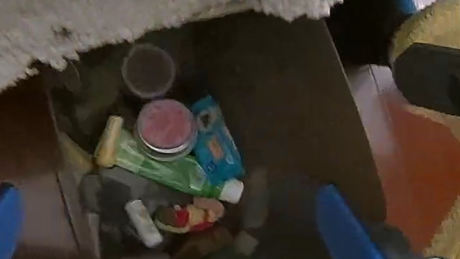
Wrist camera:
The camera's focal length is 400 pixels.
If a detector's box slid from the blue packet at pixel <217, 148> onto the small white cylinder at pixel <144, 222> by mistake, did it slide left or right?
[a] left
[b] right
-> a
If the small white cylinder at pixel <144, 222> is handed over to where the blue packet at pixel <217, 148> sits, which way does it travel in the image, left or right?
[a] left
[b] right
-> b
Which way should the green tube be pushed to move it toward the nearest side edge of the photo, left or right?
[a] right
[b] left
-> b
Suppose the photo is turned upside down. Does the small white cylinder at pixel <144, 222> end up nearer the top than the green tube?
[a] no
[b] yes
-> b
